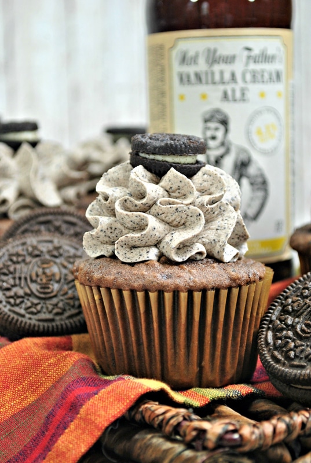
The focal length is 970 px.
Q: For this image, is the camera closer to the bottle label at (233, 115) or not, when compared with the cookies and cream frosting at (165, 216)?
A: no
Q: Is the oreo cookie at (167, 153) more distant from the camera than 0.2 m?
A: yes
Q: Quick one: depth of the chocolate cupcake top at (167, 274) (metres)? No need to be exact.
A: The distance from the camera to the chocolate cupcake top at (167, 274) is 0.34 m.
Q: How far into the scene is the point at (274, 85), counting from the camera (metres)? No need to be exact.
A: Looking through the camera, the point at (274, 85) is about 0.44 m away.
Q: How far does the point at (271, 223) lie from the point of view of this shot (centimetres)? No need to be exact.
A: The range from the camera to the point at (271, 223) is 45 cm.
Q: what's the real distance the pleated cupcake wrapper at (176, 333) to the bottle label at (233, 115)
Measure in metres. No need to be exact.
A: Between the pleated cupcake wrapper at (176, 333) and the bottle label at (233, 115), the distance is 0.13 m.
